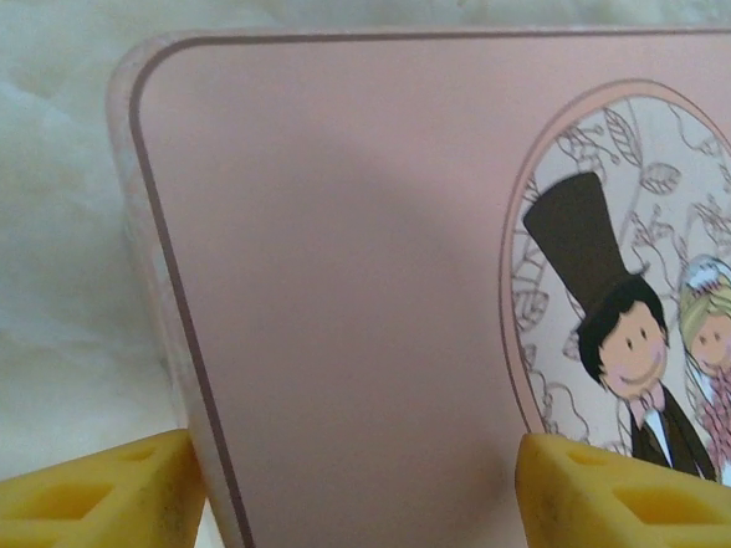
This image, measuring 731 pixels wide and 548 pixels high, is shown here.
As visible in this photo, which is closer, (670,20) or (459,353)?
(459,353)

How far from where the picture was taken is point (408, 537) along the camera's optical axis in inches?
3.42

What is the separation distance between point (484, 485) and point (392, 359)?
0.032 m

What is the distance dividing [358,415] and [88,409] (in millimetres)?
95

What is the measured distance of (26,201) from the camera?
0.450 feet

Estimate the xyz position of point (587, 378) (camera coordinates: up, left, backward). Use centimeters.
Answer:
(-2.4, -5.0, -11.0)

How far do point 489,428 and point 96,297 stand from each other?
0.116 m

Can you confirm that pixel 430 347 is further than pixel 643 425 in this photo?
No

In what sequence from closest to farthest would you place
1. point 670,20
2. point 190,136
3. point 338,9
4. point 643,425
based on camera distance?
point 190,136 < point 643,425 < point 338,9 < point 670,20

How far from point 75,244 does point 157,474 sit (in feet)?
0.313

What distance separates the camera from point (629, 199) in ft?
0.408

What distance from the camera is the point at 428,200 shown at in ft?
0.318

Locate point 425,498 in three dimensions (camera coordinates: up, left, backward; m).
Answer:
(-0.041, -0.011, -0.089)

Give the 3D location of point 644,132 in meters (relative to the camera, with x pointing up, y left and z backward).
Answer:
(0.038, -0.074, -0.131)

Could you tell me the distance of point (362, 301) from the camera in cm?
8.9

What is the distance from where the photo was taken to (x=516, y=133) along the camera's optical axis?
10.9 centimetres

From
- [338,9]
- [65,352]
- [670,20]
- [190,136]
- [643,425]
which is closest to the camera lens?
[190,136]

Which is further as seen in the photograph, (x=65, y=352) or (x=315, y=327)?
(x=65, y=352)

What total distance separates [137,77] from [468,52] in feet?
0.221

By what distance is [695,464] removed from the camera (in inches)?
4.85

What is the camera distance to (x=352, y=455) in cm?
8.4

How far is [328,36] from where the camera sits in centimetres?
9.2

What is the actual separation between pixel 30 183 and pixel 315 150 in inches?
3.97
